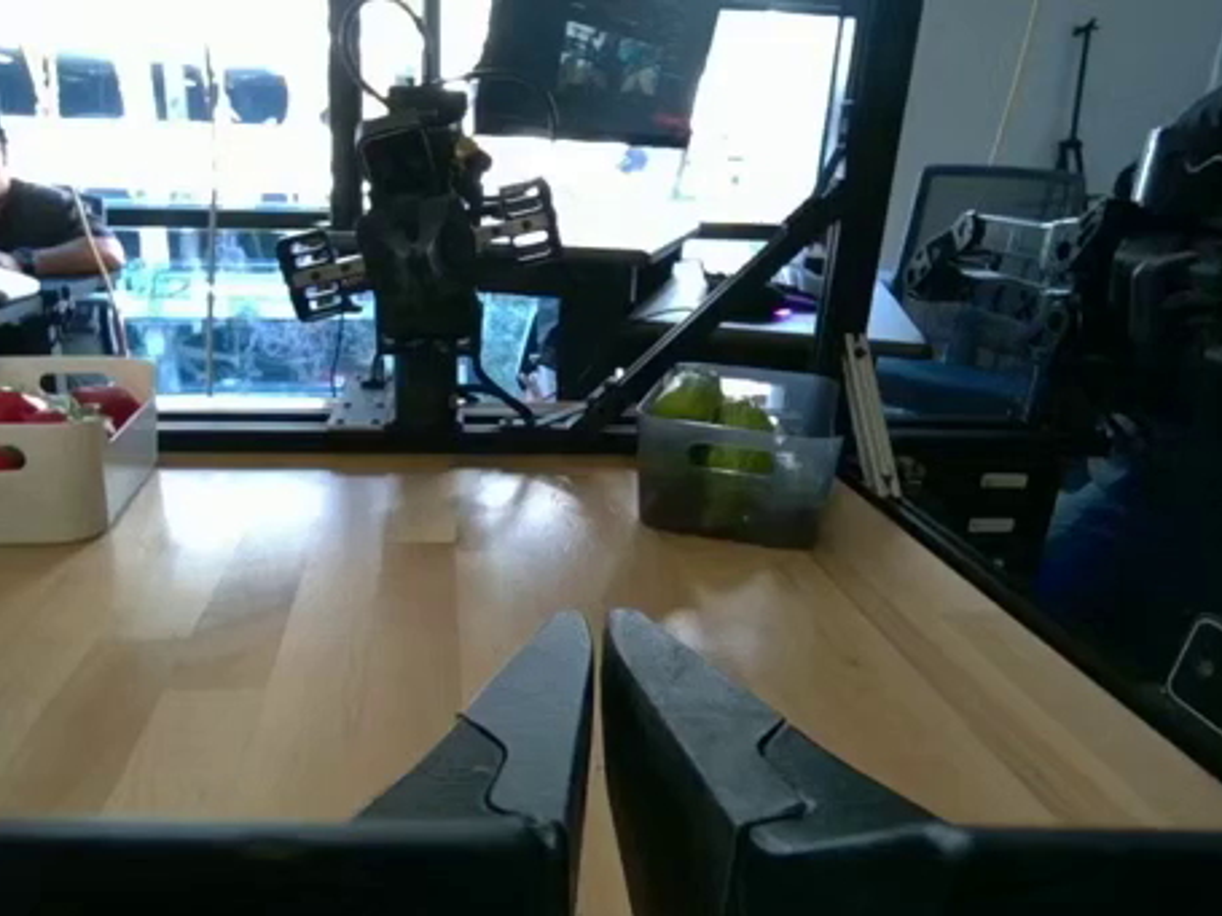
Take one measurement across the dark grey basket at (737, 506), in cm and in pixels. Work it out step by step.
Physical span ≈ 13.2 cm
Opposite edges: (639, 444), (836, 465)
Apparent span = √((836 - 639)² + (465 - 444)²) = 198 px
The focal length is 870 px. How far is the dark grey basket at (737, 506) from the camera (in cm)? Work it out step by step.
Distance = focal length · physical span / apparent span = 870 · 13.2 / 198 = 58.0 cm
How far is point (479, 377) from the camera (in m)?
0.778
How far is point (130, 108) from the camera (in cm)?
321.7
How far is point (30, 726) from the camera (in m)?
0.387
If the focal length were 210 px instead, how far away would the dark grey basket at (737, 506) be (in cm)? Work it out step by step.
Distance = focal length · physical span / apparent span = 210 · 13.2 / 198 = 14.0 cm
